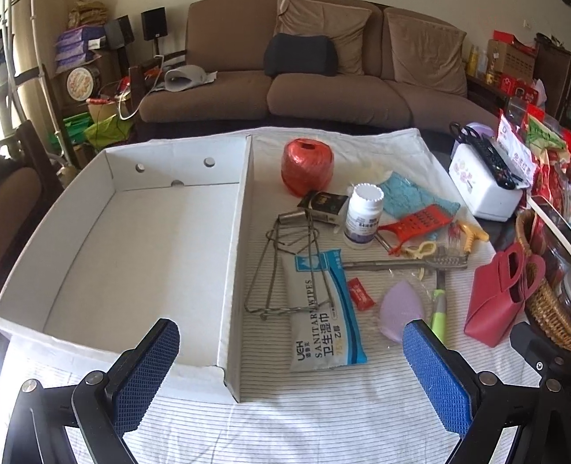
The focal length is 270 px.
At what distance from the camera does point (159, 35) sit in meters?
1.315

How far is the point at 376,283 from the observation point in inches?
14.33

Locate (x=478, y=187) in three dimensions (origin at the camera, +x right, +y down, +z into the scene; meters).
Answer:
(0.385, -0.093, 0.437)

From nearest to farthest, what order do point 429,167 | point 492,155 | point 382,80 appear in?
point 492,155
point 429,167
point 382,80

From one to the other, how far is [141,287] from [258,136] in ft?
1.589

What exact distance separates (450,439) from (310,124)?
3.816 ft

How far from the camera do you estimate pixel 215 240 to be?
16.26 inches

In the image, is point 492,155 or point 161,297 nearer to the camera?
point 161,297

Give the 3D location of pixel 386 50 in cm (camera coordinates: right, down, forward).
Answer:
(60.8, -112.2, 131.2)

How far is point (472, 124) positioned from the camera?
563 millimetres

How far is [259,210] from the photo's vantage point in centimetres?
46.8

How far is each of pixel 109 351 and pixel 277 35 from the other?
1.553 m

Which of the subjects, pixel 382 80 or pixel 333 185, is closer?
pixel 333 185

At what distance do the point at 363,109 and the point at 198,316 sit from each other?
42.09 inches

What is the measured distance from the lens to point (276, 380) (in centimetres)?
26.6

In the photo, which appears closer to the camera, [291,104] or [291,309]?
[291,309]

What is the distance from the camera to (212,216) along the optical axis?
0.452m

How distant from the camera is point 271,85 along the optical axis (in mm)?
1131

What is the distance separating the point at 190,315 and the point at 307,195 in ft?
0.880

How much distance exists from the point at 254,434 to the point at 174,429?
0.088m

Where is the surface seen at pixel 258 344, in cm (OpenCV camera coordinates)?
(-3.2, 13.2, 29.8)

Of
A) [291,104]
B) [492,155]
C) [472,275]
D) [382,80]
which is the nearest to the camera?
[472,275]

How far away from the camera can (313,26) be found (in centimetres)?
119.2
